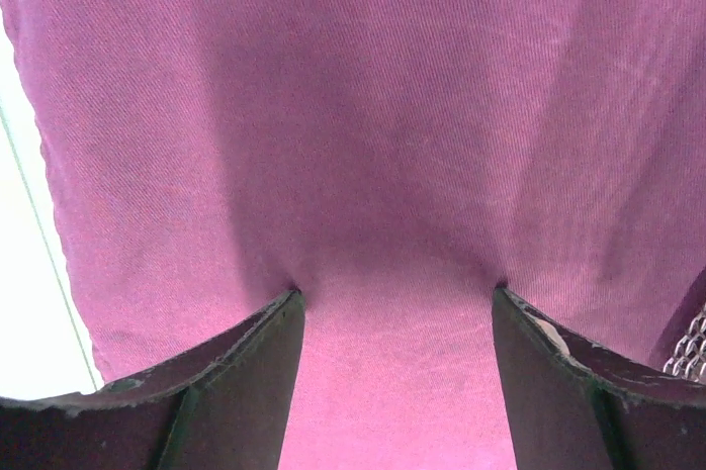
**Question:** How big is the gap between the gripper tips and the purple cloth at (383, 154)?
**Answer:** 5.2 centimetres.

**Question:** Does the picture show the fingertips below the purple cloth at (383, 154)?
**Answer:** Yes.

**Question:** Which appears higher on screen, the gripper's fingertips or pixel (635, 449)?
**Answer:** The gripper's fingertips.

